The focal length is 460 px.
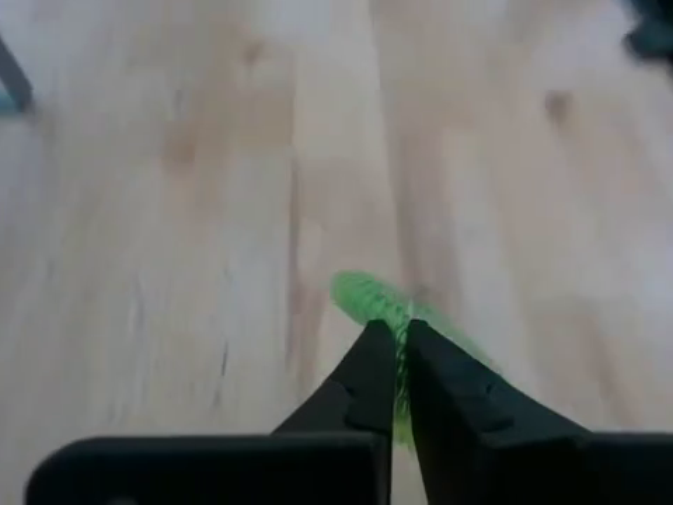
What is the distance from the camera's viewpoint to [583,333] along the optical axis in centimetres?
17.5

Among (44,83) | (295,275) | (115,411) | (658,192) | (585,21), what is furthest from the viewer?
(585,21)

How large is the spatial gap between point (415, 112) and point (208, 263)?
137 mm

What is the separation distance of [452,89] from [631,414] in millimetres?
187

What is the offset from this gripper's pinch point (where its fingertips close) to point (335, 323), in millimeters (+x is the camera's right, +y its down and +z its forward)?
(-15, 7, 66)

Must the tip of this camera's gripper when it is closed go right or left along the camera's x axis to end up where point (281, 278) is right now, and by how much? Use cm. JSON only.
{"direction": "left", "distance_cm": 3.7}

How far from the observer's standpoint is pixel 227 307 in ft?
0.584

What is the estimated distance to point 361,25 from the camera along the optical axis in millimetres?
291

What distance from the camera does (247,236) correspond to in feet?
0.647

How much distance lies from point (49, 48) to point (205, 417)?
0.773 ft

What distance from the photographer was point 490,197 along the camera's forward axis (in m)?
0.214

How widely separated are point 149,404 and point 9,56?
180mm

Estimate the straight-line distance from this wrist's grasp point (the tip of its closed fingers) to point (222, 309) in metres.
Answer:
0.091

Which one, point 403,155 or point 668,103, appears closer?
point 403,155

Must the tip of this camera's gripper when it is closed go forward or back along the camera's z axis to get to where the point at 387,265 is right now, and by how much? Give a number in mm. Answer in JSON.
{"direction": "forward", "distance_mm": 82}

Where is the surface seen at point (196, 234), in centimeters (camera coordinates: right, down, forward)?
(-5.9, -0.7, 19.7)

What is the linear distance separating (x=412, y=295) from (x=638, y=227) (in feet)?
0.380

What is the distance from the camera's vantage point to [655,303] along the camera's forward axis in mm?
183

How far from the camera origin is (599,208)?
21.1 centimetres

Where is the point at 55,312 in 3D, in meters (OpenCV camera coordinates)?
(-0.107, 0.023, 0.176)

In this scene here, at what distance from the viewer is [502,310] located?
180 millimetres

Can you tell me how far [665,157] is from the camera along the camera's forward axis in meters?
0.233

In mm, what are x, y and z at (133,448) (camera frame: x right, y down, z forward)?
(-15, 15, 35)

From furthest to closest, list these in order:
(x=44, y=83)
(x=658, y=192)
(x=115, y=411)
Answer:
(x=44, y=83) > (x=658, y=192) > (x=115, y=411)

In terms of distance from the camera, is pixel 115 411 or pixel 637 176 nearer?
pixel 115 411

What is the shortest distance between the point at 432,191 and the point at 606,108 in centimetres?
12.9
